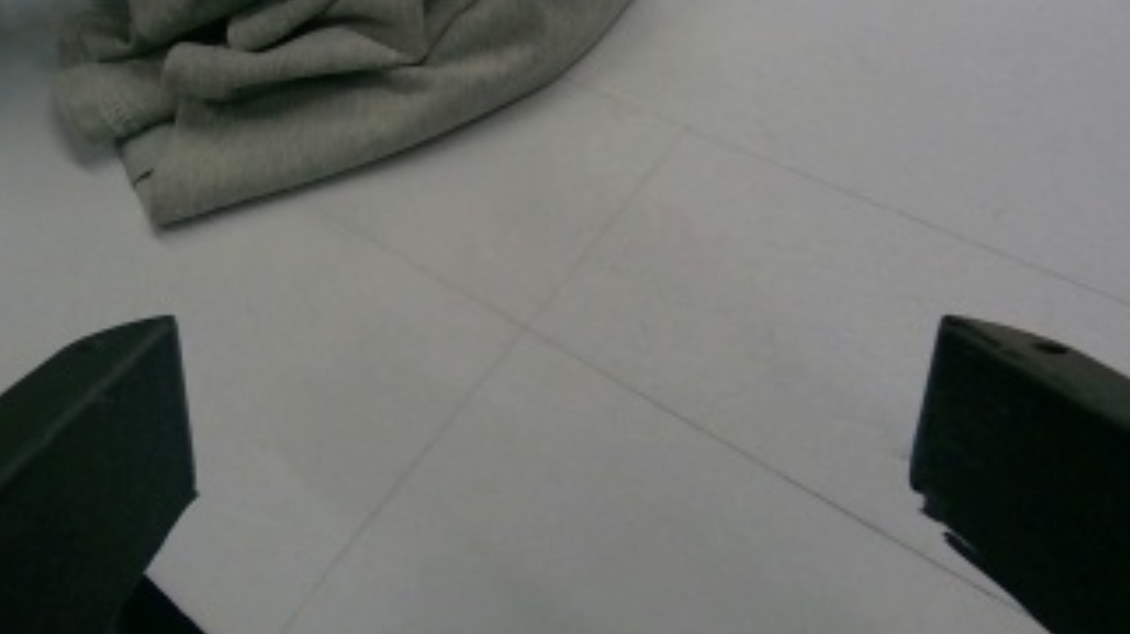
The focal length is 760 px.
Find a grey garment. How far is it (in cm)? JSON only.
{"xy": [260, 71], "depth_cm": 24.3}
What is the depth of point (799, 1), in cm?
27.9
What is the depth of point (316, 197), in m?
0.25
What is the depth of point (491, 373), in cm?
20.7
